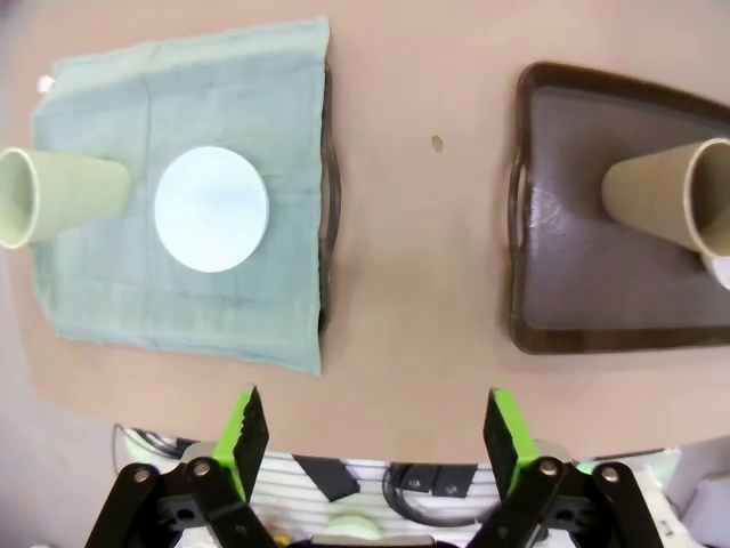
Operator: What's the camera's distance to the point at (76, 126) in mm? Roughly is fine.
Robot: 426 mm
Operator: What depth does the camera see the point at (196, 289) at in mm? Roughly is fine.
Robot: 447 mm
Operator: Let me know how far beyond the point at (691, 338) the point at (26, 339) sits along the viewing direction. In mm, please. Roughly is fine.
Robot: 209 mm
Operator: How far would I have to move to get from the point at (196, 289) to the point at (26, 339) in a straight line in mm? Roughly is fine.
Robot: 408 mm
Operator: The point at (406, 432) is how far from the camera in mm? Roughly is fine.
Robot: 449 mm
Operator: Depth estimate for the point at (428, 51), please. In mm, please. Roughly is fine.
Robot: 349 mm
Operator: How far is the point at (471, 283) from me, looking through this camera in mm? Roughly is fine.
Robot: 396 mm
Operator: Please determine how far apart the point at (76, 126) and the point at (691, 338) are. In mm, please. Roughly is fine.
Robot: 776 mm
